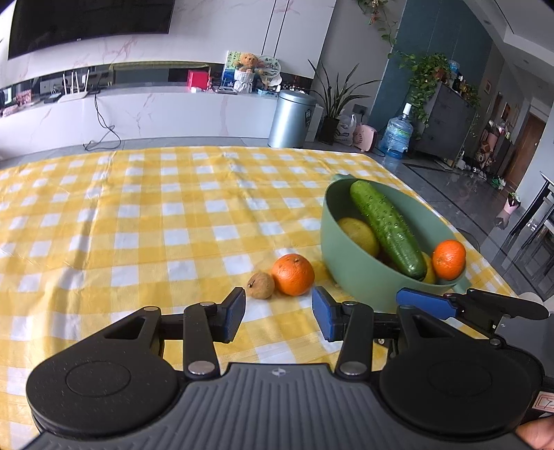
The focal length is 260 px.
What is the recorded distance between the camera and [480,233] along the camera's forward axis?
5.178ft

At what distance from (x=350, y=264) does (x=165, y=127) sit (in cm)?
160.2

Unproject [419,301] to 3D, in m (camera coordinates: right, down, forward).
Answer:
(0.116, 0.057, 0.184)

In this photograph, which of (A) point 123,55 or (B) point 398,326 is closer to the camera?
(B) point 398,326

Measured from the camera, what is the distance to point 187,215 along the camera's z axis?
0.329 metres

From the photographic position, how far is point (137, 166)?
0.393m

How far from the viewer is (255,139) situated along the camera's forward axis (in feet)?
5.756

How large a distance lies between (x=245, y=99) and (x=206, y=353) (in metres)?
1.756

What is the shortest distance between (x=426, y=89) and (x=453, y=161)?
1.429 m

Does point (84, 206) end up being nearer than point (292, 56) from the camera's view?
Yes

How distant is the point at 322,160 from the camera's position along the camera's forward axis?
0.589m

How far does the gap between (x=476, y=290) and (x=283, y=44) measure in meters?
2.040

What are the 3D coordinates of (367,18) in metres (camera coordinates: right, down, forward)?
(0.786, -1.871, 1.592)

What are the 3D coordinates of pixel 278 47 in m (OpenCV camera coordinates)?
(0.007, -1.380, 1.589)

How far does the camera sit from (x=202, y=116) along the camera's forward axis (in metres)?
1.516

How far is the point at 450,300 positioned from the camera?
0.161 m

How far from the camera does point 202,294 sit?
240mm

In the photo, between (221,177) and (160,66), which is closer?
(221,177)

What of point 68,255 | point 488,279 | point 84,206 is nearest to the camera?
point 68,255

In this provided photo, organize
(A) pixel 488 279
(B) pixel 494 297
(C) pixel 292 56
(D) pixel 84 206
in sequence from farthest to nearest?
(C) pixel 292 56 > (A) pixel 488 279 > (D) pixel 84 206 > (B) pixel 494 297

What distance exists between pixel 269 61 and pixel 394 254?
6.144 ft

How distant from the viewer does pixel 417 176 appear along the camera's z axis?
2102mm

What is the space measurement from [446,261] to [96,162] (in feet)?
1.834
